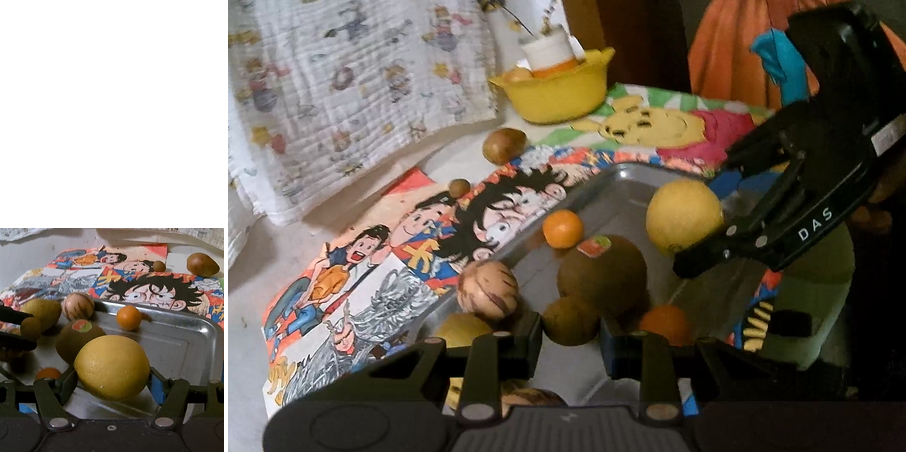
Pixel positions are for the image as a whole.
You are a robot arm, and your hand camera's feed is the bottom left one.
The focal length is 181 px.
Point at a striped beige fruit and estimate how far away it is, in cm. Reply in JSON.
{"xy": [78, 306], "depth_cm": 26.0}
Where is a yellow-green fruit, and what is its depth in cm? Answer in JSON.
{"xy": [42, 315], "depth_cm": 25.3}
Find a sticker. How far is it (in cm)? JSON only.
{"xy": [81, 325], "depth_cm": 19.6}
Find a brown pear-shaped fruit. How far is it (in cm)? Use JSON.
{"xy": [202, 264], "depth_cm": 32.3}
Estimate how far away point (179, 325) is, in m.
0.24
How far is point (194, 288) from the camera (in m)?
0.32
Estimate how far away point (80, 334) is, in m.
0.19
